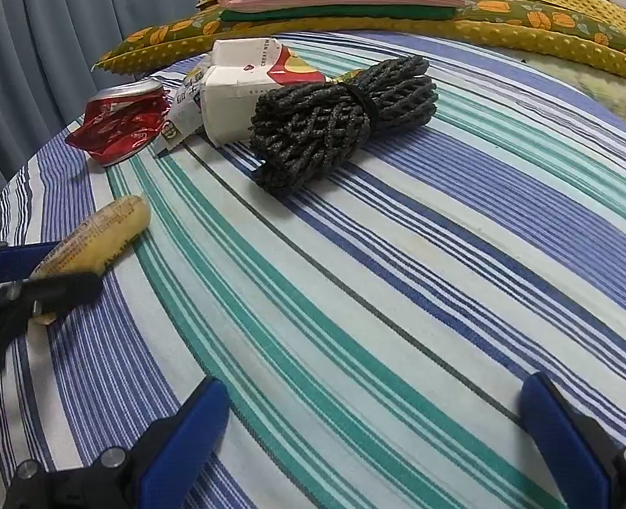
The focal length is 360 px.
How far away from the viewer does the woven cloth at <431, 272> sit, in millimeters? ~139 millimeters
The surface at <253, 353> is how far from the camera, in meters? ~0.126 meters
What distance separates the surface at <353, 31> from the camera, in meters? ~0.423 meters
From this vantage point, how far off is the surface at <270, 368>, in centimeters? ~12.2 centimeters
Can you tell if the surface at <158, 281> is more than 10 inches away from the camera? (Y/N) N
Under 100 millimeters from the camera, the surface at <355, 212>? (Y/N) N
